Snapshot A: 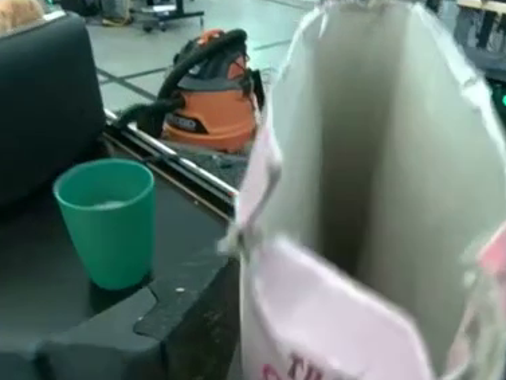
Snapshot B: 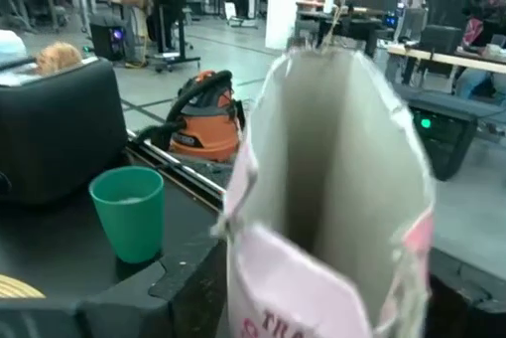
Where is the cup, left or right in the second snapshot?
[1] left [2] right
1
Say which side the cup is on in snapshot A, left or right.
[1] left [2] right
1
